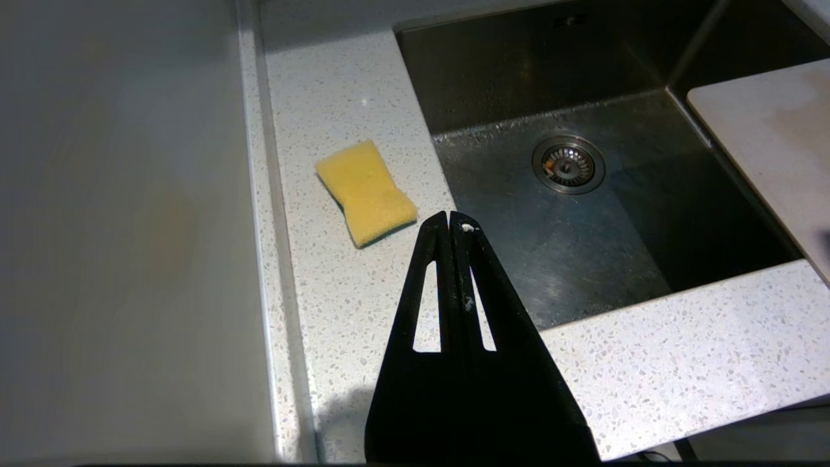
Width across the yellow sponge at x=379, y=208, please.
About 49 mm
Width across the drain at x=569, y=163, please.
About 113 mm
how far away is the yellow sponge at x=379, y=208 from the cutting board at x=762, y=111
About 388 mm
